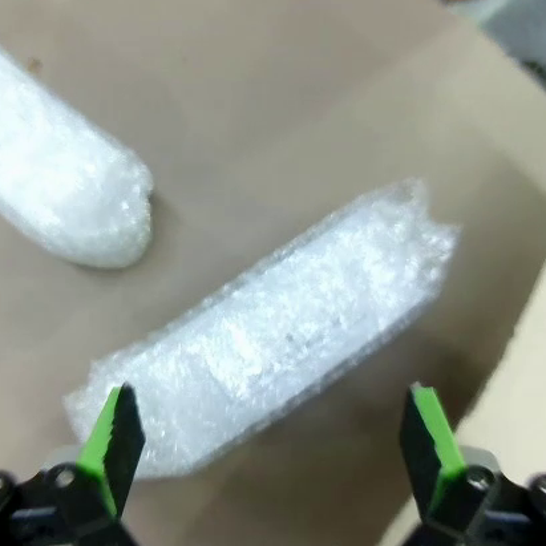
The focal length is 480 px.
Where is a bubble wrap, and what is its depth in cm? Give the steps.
Position in the image: (282, 328)
Edge pixels: (234, 280), (306, 396)
Size in the image = √((306 − 234)² + (396 − 280)²) = 137 px
Actual size ≈ 5.3 cm
Depth = focal length × actual size ÷ size in the image = 480 × 5.3 ÷ 137 = 18.6 cm
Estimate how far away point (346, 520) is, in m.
0.24
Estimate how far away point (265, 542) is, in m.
0.24
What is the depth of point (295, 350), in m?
0.18
